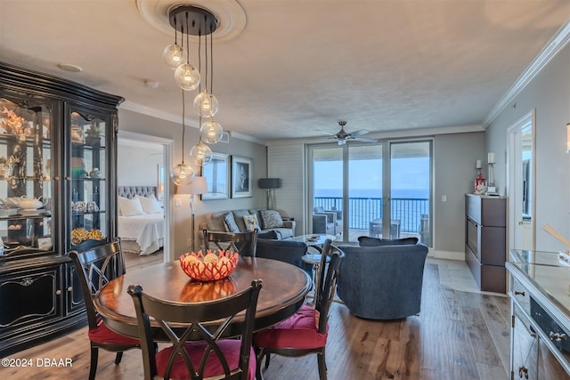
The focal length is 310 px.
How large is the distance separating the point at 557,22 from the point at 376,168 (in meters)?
4.57

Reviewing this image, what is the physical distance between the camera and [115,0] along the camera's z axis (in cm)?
179

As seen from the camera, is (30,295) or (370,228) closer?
(30,295)

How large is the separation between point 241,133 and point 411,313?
4.67m

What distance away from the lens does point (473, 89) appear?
137 inches

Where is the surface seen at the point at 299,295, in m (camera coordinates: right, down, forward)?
(0.08, 0.57, 1.66)

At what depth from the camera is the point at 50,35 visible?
2.18 m

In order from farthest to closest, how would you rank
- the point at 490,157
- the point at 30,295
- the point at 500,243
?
1. the point at 490,157
2. the point at 500,243
3. the point at 30,295

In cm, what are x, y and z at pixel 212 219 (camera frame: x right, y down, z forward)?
(-125, 51, 530)

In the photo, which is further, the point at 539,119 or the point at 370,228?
the point at 370,228

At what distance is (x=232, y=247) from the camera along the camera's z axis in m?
2.83

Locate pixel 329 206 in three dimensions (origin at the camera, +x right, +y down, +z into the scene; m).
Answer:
(1.04, 0.37, 7.11)

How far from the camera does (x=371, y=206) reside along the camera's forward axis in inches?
263

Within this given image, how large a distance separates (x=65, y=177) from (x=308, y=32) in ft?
8.30

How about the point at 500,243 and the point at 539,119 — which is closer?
the point at 539,119

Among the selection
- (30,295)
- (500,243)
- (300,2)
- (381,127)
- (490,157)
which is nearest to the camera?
(300,2)

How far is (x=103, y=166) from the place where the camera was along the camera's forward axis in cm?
329

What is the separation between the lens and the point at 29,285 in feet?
8.62

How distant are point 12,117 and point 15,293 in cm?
150

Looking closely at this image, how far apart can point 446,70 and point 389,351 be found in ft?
8.43

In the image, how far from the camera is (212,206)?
5.72 m

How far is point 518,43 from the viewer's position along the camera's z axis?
2.36 meters

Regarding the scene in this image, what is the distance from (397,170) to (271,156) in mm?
2921
